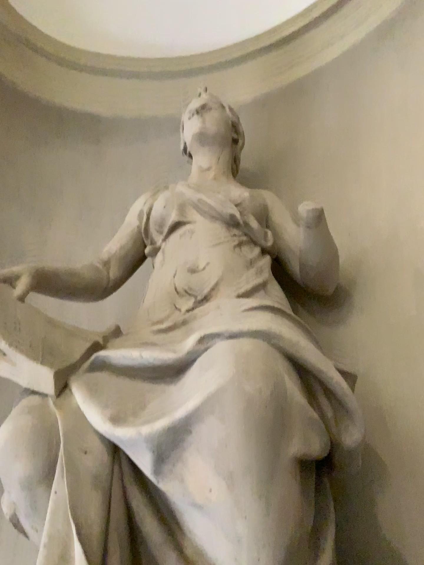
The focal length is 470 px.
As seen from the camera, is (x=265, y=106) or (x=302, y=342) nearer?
(x=302, y=342)

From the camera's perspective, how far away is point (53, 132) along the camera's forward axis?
3.44 metres

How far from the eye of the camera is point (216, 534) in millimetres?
1094

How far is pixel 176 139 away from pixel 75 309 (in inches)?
72.9

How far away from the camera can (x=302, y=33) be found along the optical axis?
11.7ft

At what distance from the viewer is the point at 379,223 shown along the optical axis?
2498 mm

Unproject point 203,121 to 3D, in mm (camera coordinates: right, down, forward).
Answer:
(-53, -880, 2605)

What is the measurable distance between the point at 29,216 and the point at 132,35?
2.05 metres

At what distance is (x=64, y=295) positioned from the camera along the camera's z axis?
6.82 ft

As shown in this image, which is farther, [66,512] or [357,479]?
[357,479]

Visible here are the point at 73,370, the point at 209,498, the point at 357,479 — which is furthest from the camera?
the point at 357,479

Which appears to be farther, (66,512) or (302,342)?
(302,342)

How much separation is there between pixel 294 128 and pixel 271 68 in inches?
27.0

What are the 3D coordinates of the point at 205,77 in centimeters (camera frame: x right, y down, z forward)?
(-6, -164, 381)

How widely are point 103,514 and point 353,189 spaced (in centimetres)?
216

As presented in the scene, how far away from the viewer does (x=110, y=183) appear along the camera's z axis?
334 centimetres

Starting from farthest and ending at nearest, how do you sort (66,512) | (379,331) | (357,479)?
1. (379,331)
2. (357,479)
3. (66,512)

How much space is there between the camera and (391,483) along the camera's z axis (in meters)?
1.96

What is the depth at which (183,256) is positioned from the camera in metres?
2.07

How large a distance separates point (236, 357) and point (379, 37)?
9.04ft

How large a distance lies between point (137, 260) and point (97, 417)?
1.32 metres

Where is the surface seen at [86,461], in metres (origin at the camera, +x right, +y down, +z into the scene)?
(-0.33, 0.47, 1.23)

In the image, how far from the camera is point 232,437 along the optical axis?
1.06 m
